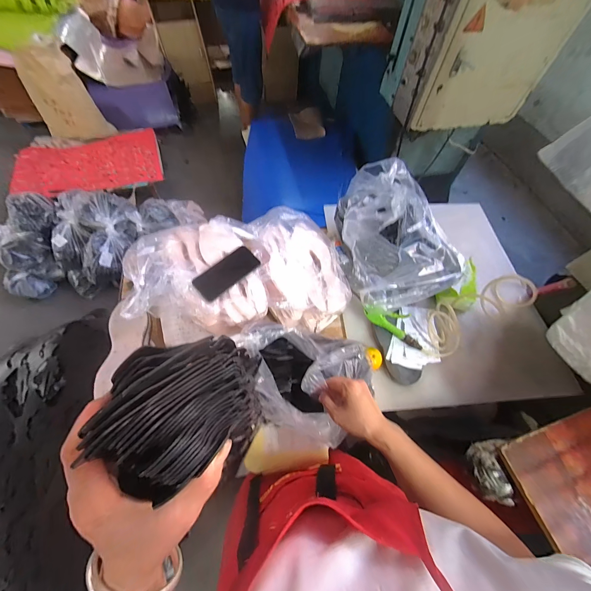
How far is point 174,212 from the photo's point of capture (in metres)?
1.637

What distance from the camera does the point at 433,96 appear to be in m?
1.010

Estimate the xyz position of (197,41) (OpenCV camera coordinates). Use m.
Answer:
(-0.712, -1.843, 2.025)

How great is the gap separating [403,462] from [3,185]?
283.3cm

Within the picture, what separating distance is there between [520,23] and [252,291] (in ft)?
3.858

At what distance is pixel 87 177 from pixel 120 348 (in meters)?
1.676

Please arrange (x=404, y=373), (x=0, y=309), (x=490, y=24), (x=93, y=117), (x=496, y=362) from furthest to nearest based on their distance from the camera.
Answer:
(x=93, y=117), (x=0, y=309), (x=490, y=24), (x=496, y=362), (x=404, y=373)

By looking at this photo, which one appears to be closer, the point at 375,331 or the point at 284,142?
the point at 375,331

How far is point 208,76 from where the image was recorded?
7.189 feet

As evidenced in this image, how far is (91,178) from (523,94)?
2265 millimetres

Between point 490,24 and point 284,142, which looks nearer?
point 490,24

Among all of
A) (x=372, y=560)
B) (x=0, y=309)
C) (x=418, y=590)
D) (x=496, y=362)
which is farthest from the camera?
(x=0, y=309)

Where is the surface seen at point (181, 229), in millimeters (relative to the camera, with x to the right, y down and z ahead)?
(-315, -182, 771)

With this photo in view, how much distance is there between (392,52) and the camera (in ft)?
3.635

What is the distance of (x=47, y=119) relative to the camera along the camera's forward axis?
1.890 meters

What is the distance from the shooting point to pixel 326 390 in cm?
46.1

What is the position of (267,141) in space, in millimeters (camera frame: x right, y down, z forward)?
(-167, -911, 1646)

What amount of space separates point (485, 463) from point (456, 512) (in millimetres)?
190

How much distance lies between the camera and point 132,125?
2174 mm

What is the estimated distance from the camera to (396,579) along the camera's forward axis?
0.744 ft

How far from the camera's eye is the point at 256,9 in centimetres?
150.5

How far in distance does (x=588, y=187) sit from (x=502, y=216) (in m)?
1.990

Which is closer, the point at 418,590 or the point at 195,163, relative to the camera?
the point at 418,590
